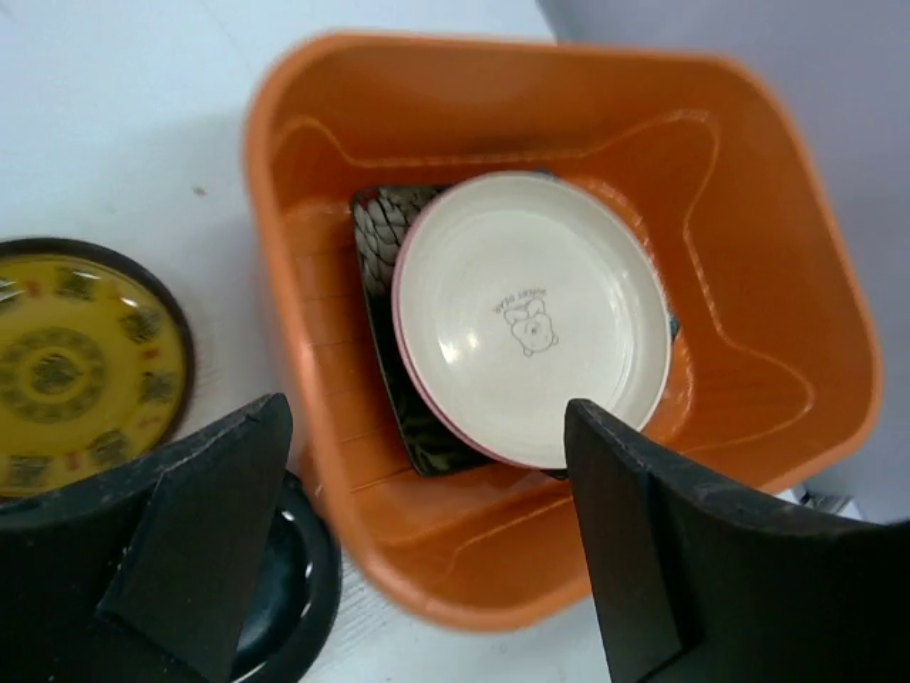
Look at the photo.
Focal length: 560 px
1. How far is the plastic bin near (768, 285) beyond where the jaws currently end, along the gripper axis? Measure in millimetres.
approximately 226 mm
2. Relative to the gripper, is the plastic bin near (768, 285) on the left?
no
